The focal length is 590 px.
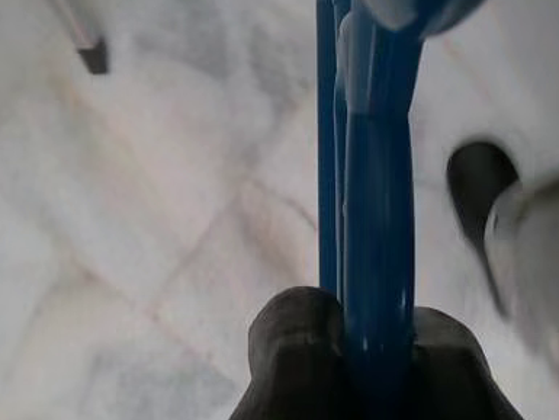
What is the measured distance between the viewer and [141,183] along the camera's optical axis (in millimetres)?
674

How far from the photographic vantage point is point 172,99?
65.6 cm

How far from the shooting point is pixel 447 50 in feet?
1.94

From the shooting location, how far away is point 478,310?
23.73 inches

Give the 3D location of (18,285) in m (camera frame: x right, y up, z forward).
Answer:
(-0.321, -0.094, 0.727)

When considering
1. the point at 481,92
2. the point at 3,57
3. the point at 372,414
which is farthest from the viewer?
the point at 3,57

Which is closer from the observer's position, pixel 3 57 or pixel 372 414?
pixel 372 414

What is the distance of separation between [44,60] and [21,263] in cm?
24.1

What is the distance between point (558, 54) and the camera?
1.864 ft

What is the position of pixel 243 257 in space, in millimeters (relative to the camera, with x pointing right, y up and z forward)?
(-41, -55, 658)

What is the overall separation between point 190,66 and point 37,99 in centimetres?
18.7

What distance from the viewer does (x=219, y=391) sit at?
680mm

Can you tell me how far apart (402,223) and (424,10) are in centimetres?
2.4

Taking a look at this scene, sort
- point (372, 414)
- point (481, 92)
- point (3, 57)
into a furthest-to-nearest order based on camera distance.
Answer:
point (3, 57)
point (481, 92)
point (372, 414)

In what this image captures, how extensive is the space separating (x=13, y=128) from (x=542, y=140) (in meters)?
0.58

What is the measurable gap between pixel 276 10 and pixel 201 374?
0.41 m

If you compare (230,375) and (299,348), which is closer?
(299,348)

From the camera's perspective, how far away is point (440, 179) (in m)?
0.60

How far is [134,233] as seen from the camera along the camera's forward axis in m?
0.68

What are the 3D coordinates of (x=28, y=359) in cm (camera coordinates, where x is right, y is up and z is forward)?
(-31.7, -18.9, 73.7)

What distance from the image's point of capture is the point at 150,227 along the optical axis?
67.8 centimetres

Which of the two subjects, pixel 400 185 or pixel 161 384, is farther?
pixel 161 384

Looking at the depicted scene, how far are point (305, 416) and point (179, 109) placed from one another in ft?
2.03
